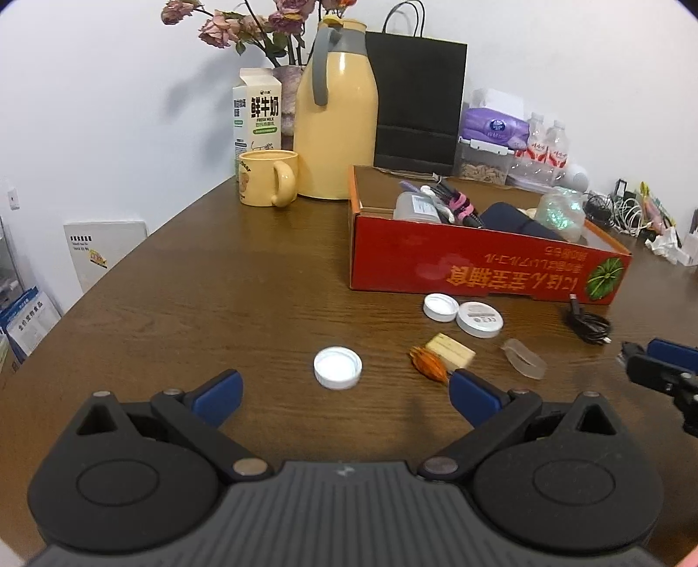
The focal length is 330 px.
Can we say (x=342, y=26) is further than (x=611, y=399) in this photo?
Yes

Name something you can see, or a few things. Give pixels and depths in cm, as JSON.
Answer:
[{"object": "milk carton", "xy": [257, 115], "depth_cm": 51.1}]

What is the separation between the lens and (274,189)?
0.458m

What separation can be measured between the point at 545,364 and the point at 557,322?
87 mm

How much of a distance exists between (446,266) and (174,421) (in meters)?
0.247

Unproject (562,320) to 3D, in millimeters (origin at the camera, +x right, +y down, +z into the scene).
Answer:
(213, 29, 271)

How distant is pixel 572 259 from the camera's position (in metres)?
0.266

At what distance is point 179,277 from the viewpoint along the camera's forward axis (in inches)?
11.56

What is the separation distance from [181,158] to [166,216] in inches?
7.11

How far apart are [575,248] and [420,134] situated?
1.386ft

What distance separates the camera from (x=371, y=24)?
538 millimetres

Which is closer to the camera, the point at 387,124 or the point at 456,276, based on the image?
the point at 456,276

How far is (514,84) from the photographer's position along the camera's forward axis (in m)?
0.578

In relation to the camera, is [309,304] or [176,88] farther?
[176,88]

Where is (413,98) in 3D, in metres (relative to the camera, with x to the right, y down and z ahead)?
(0.130, -0.373, 0.543)

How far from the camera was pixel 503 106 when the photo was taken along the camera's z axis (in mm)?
549

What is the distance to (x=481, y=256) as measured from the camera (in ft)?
0.878

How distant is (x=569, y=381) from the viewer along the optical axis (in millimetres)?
203
